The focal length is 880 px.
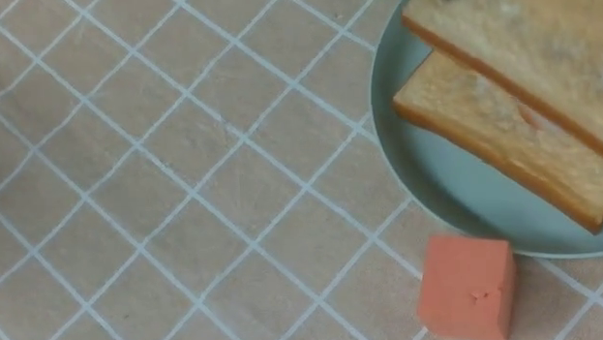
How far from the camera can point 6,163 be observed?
20.01 inches

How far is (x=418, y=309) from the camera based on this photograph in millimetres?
362

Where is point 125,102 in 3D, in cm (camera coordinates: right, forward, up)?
(-9.9, 50.2, 3.8)

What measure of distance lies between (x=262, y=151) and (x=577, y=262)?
0.17 metres

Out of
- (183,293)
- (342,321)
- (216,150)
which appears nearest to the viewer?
(342,321)

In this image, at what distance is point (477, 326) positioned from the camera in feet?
1.17

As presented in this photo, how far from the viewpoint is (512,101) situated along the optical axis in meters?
0.41

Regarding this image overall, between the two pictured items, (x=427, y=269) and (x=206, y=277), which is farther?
(x=206, y=277)

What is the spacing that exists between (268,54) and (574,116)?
0.613 feet

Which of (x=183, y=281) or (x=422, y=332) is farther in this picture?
(x=183, y=281)

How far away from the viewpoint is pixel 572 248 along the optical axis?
38.2 centimetres

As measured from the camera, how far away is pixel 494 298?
1.158 feet

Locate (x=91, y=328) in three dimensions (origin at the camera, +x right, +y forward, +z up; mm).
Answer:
(-106, 443, -80)

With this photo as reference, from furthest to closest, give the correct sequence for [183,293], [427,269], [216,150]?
[216,150], [183,293], [427,269]

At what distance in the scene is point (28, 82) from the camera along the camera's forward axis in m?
0.53

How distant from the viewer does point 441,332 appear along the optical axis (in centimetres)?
38.1

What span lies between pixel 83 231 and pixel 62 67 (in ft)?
0.37

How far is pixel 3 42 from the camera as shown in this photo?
0.55 m

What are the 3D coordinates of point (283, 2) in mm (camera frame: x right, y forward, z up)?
(-10, 501, 94)

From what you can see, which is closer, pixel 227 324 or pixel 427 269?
pixel 427 269

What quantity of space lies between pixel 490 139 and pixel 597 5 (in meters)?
0.07

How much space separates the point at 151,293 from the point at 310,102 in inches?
5.06

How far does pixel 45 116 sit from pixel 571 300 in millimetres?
311
